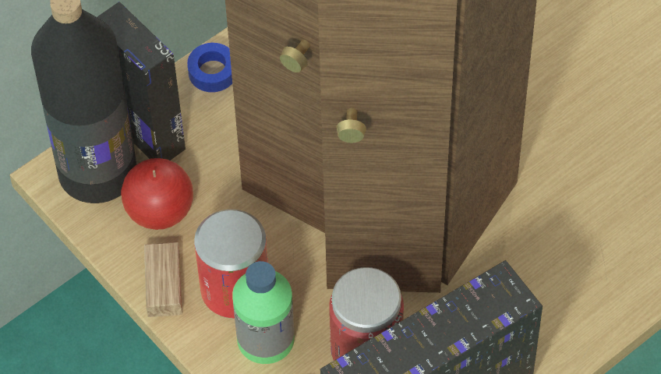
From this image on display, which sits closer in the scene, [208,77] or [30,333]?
[208,77]

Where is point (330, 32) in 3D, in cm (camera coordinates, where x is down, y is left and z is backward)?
(-13.8, 0.0, -200.1)

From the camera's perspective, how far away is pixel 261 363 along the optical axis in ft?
7.726

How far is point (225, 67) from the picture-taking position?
99.77 inches

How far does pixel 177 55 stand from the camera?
10.496ft

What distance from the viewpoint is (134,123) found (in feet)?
8.065

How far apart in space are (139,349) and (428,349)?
124.4 centimetres

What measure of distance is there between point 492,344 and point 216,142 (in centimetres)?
46.0

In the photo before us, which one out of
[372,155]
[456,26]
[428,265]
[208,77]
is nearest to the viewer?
[456,26]

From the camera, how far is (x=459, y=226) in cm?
232.9

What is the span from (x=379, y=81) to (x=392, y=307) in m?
0.293

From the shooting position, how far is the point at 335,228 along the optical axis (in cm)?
229.1

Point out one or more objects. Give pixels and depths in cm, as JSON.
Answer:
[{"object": "bottle", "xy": [263, 314], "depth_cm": 227.1}]

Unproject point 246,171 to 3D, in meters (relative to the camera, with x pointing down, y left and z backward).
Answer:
(-0.017, 0.091, -2.426)

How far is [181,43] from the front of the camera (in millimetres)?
3183

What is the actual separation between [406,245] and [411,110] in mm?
249

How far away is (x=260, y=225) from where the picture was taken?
2320mm

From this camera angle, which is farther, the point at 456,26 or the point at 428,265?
the point at 428,265
